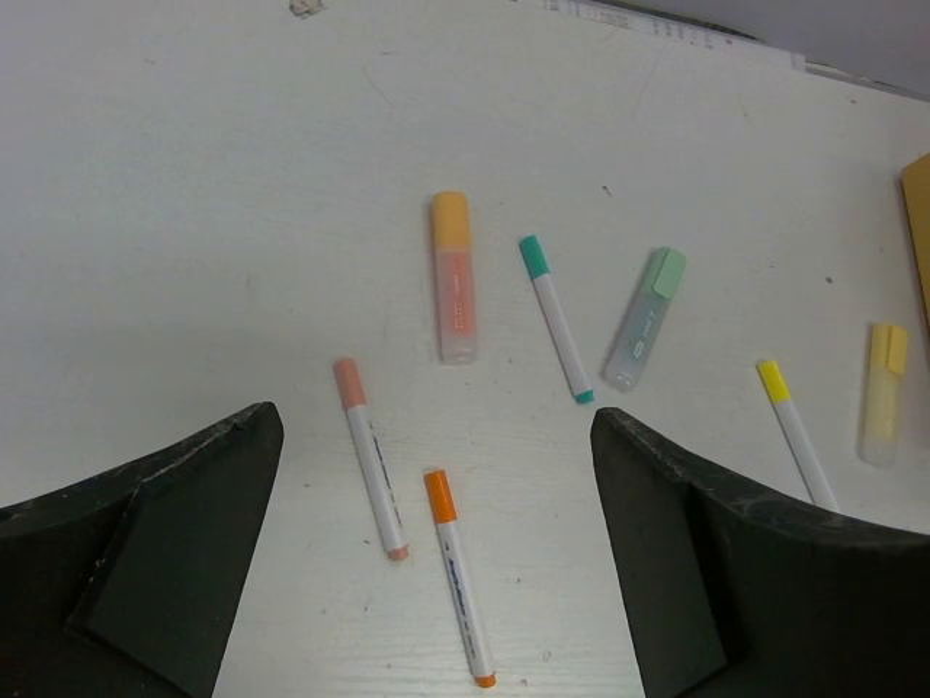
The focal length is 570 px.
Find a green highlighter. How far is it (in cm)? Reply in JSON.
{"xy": [666, 262], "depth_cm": 41.5}
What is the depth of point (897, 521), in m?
0.418
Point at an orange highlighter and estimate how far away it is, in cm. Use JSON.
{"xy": [451, 204], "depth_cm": 38.6}
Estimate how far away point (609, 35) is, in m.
0.489
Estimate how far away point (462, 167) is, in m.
0.416
